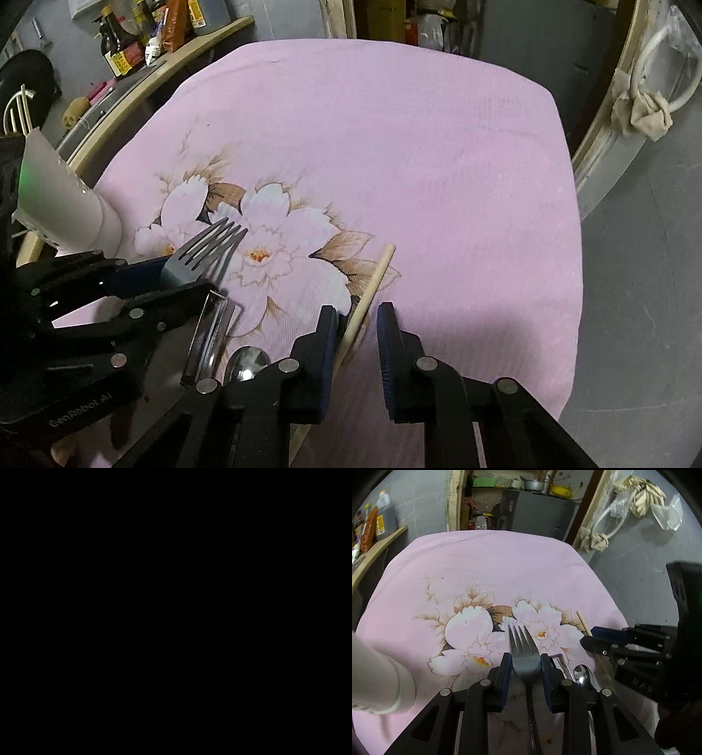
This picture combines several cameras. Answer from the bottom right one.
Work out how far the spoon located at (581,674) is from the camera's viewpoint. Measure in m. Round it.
approx. 0.13 m

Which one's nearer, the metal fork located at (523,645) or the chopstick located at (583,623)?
the metal fork

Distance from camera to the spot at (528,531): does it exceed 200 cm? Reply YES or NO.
NO

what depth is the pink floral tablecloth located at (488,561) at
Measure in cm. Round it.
approx. 19 cm

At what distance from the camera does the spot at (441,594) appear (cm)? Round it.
approx. 14 cm

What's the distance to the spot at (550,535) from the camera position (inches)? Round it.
approx. 37 in

